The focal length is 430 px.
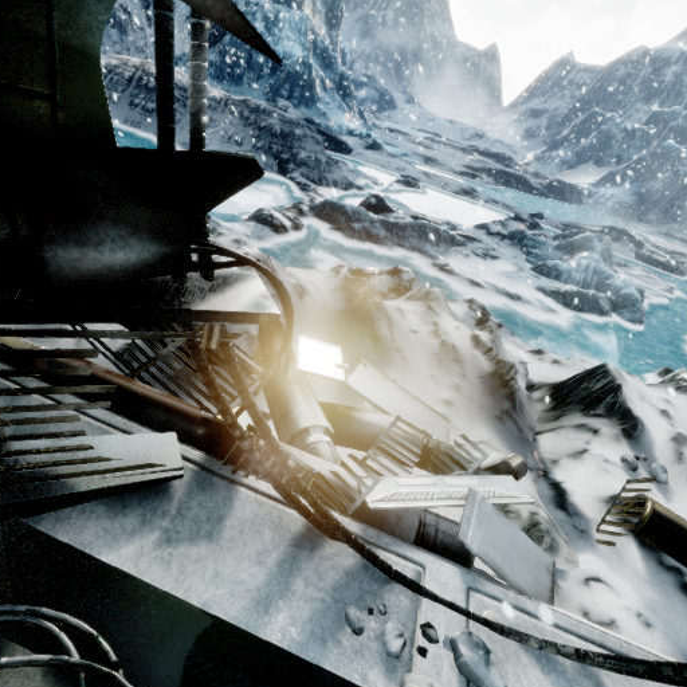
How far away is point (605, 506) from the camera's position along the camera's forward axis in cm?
287

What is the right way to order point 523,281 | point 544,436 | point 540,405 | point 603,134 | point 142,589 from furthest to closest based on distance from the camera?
point 603,134 → point 523,281 → point 540,405 → point 544,436 → point 142,589

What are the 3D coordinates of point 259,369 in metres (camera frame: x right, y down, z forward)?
(-0.52, 0.17, 2.63)

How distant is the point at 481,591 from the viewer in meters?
1.77

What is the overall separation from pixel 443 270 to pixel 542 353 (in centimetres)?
362

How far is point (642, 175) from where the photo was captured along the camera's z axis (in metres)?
37.5

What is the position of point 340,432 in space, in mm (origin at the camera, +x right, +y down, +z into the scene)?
(-25, 539, 2537)

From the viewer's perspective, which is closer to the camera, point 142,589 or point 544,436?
point 142,589

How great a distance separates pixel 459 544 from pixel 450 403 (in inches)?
69.6

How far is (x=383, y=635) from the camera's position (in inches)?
57.5

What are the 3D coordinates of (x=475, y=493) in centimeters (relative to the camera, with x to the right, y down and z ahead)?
(64, 74, 211)

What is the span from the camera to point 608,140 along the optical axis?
47361 millimetres

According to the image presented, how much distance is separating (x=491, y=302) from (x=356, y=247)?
3.04 m

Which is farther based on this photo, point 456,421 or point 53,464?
point 456,421

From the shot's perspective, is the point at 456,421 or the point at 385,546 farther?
the point at 456,421

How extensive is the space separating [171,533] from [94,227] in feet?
3.73

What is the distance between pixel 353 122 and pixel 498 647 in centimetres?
3011

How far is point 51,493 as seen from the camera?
1441 mm

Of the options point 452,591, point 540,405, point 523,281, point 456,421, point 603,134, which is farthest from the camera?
point 603,134

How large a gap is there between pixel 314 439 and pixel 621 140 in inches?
2320

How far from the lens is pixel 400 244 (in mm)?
10050

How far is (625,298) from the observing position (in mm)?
10682

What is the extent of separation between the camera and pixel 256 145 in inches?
512
